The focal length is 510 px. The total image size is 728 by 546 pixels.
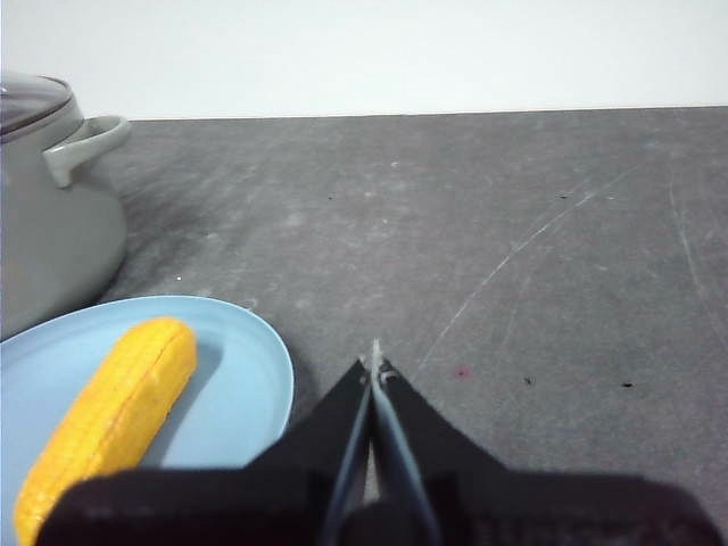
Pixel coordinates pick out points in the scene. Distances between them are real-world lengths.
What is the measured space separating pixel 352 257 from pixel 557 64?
17.90 inches

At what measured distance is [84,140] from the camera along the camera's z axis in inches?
12.46

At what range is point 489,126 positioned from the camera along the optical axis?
26.81 inches

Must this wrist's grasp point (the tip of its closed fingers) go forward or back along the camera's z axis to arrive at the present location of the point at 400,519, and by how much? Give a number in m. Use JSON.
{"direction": "back", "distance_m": 0.046}

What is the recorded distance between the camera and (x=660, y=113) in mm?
684

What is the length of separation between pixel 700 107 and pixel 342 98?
49.1cm

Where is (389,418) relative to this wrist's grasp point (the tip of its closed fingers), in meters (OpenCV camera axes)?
(0.003, 0.002, -0.037)

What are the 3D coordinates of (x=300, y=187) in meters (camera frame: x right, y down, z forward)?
(-0.078, -0.091, 0.550)

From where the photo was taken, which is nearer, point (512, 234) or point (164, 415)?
point (164, 415)

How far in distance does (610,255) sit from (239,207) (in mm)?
343

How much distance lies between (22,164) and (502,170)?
16.95 inches

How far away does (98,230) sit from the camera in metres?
0.358

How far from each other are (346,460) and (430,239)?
0.361 meters

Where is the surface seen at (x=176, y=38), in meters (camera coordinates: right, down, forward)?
(-0.277, -0.330, 0.729)

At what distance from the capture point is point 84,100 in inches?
31.58

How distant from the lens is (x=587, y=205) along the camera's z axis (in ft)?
1.541

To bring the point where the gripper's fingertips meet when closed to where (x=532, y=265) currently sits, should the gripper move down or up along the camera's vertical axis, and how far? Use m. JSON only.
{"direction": "up", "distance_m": 0.030}

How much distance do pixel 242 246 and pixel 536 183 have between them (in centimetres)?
29.4

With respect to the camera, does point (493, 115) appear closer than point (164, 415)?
No

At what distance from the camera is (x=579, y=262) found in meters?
0.391

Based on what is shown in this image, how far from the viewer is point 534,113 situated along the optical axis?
72.1cm

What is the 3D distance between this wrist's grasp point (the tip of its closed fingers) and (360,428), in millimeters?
32

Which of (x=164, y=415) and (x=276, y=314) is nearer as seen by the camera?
(x=164, y=415)

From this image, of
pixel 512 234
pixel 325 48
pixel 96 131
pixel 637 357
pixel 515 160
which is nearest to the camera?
pixel 637 357

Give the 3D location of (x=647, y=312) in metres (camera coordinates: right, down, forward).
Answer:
(0.179, 0.027, 0.336)

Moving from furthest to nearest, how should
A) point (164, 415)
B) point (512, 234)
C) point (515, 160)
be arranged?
point (515, 160), point (512, 234), point (164, 415)

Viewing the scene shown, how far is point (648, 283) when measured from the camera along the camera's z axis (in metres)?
0.362
